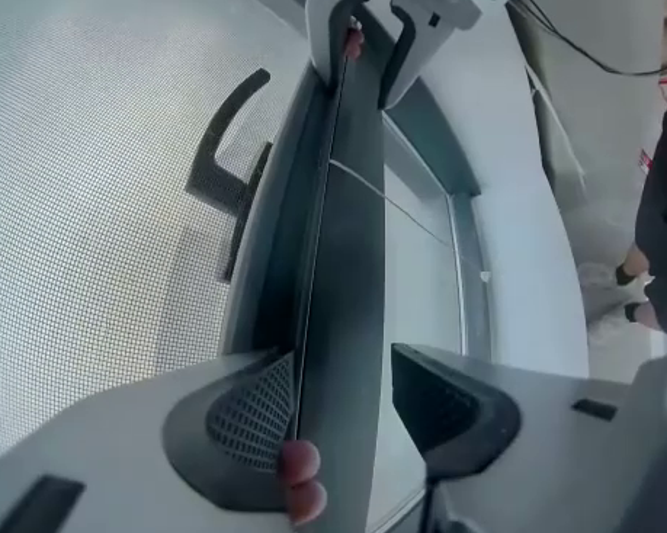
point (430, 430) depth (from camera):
2.5 in
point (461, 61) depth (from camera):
12.7 in
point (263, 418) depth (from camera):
2.6 in
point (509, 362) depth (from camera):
21.6 in
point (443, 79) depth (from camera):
14.7 in
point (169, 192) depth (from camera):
5.4 in
